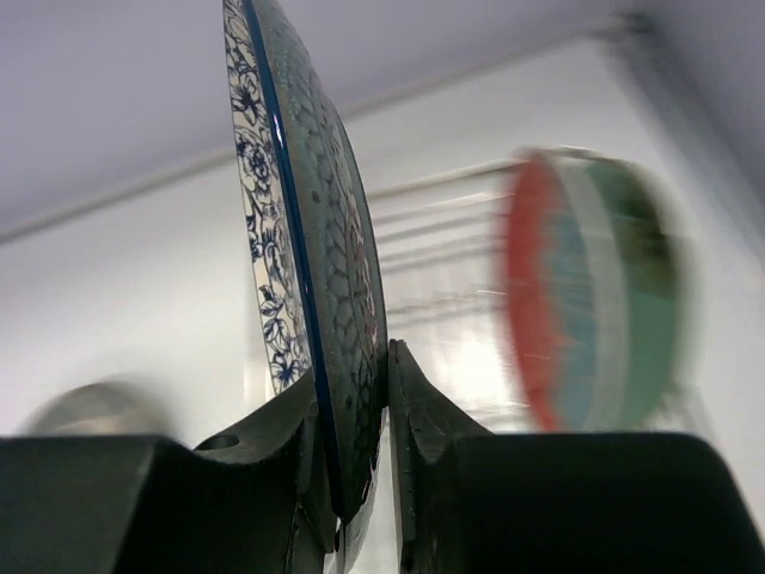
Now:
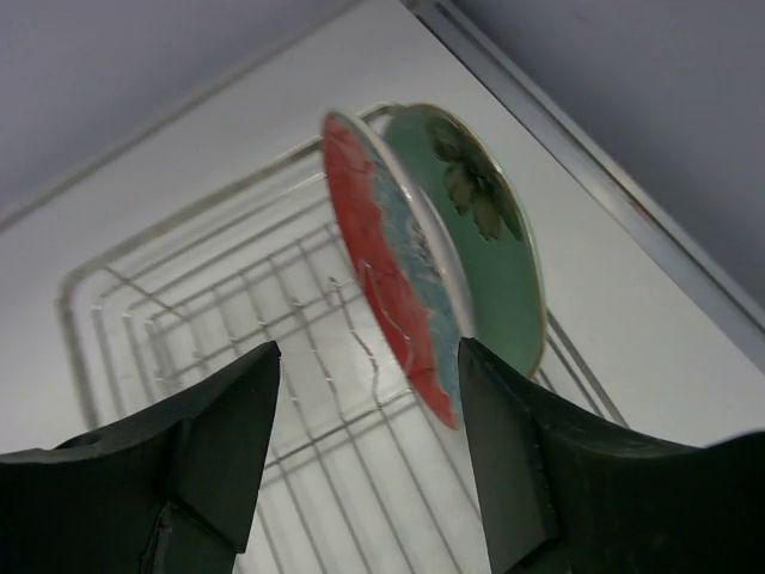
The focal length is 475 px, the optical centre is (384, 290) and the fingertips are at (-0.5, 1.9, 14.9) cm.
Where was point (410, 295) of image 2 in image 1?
[553, 320]
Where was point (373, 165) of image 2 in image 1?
[558, 205]
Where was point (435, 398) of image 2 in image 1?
[544, 418]
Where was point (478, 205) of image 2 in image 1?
[648, 261]
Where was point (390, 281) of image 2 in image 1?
[534, 303]
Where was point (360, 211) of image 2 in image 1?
[525, 237]
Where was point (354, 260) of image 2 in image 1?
[510, 276]
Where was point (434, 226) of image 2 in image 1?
[607, 271]
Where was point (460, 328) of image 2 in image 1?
[598, 362]
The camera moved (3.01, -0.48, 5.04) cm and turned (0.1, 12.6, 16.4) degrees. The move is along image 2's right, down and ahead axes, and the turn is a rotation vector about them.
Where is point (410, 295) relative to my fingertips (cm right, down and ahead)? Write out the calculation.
Match in image 1: (553, 320)
Lens distortion: small
Corrected for the turn = (553, 320) rotated by (-0.1, -12.6, -16.4) degrees = (445, 287)
Parallax in x = 445 − 410 = 35 px
Pixels from centre = 445 − 384 = 61 px
Depth = (focal length × move right − pixels from centre × move ahead) / parallax = (475 × 3.01 − 61 × 5.04) / 35 = (1429.75 − 307.44) / 35 = 1122.31 / 35 = 32.1 cm
Right of the camera = (x − centre x) × depth / focal length = (410 − 384) × 32.1 / 475 = 1.8 cm
Down from the camera = (y − centre y) × depth / focal length = (295 − 290) × 32.1 / 475 = 0.3 cm
From the fingertips = (right, down, depth) − fingertips = (1.8, 0.3, 32.1) − (-0.5, 1.9, 14.9) = (2.3, -1.6, 17.2) cm
Would the fingertips close on that exact spot? no
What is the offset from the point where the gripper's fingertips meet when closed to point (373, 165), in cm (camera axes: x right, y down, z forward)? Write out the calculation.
Match in image 1: (558, 205)
Lens distortion: small
Corrected for the turn = (558, 205) rotated by (-0.1, -12.6, -16.4) degrees = (419, 181)
Parallax in x = 419 − 373 = 46 px
Pixels from centre = 419 − 384 = 35 px
Depth = (focal length × move right − pixels from centre × move ahead) / parallax = (475 × 3.01 − 35 × 5.04) / 46 = (1429.75 − 176.4) / 46 = 1253.35 / 46 = 27.2 cm
Right of the camera = (x − centre x) × depth / focal length = (373 − 384) × 27.2 / 475 = -0.6 cm
Down from the camera = (y − centre y) × depth / focal length = (165 − 290) × 27.2 / 475 = -7.2 cm
From the fingertips = (right, down, depth) − fingertips = (-0.6, -7.2, 27.2) − (-0.5, 1.9, 14.9) = (-0.1, -9.1, 12.3) cm
Would the fingertips close on that exact spot? no
